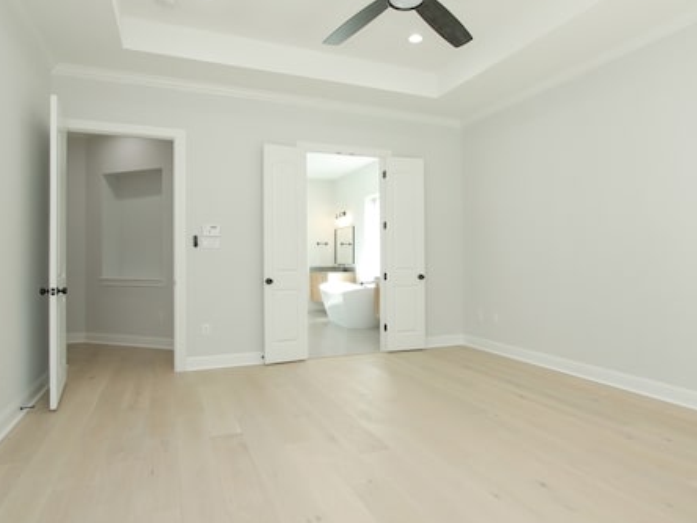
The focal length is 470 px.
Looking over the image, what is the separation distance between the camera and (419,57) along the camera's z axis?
4.57 m

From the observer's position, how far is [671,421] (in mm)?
2970

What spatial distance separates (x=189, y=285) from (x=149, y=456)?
2.22 m

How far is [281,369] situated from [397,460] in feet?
7.55

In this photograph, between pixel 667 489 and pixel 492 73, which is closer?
pixel 667 489

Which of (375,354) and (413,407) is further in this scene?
(375,354)

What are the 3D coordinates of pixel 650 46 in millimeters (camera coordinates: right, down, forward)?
(2348, -1670, 3456)

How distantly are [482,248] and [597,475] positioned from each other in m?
3.40

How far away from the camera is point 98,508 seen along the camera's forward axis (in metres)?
2.10

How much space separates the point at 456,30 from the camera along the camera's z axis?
307cm

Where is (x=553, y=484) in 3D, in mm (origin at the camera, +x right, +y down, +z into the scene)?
(975, 1056, 2183)

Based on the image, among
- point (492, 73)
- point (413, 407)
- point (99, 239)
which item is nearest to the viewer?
point (413, 407)

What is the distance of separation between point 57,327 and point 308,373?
2064mm

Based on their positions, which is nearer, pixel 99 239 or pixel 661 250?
pixel 661 250

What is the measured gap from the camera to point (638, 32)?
3.44 m

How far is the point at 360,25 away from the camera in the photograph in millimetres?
3022

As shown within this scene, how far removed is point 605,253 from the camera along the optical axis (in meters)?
3.91

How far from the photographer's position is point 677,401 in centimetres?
331

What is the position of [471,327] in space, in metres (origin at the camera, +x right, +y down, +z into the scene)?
(1.52, 0.80, 5.63)

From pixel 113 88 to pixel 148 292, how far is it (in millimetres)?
2537

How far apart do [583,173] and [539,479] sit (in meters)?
2.91

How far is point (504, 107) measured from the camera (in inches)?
199

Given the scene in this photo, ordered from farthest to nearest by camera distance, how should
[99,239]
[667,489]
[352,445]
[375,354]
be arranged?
1. [99,239]
2. [375,354]
3. [352,445]
4. [667,489]
